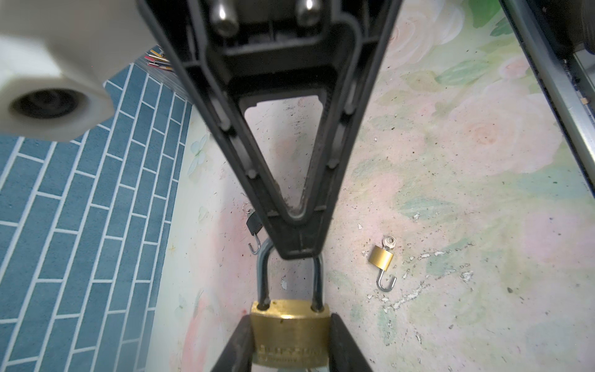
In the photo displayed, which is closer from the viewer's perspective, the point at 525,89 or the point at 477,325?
the point at 477,325

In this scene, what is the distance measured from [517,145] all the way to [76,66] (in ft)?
1.038

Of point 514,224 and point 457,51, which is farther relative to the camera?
point 457,51

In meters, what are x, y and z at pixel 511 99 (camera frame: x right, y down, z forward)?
(0.222, -0.097, 0.209)

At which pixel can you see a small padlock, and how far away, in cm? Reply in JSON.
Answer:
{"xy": [380, 258], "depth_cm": 23.3}

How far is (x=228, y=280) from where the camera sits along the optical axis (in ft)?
1.268

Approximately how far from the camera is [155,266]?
0.564m

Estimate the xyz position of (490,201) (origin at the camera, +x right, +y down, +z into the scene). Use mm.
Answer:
(192, -1, 198)

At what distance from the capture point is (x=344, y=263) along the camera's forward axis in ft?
0.872

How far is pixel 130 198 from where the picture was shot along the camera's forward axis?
1.782 ft

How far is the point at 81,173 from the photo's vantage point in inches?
18.67

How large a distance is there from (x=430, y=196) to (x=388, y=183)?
0.154 ft

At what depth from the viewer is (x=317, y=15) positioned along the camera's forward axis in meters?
0.053

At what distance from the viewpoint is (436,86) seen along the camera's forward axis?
25.5 centimetres

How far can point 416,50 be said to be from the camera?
281mm

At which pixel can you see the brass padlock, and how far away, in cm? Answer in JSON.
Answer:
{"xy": [290, 332], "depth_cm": 8.7}

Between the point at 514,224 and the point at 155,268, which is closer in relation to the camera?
the point at 514,224

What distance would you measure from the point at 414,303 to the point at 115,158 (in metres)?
0.686

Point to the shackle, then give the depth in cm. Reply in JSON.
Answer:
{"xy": [262, 280], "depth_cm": 9.2}

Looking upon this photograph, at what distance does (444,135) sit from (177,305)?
1.831 ft
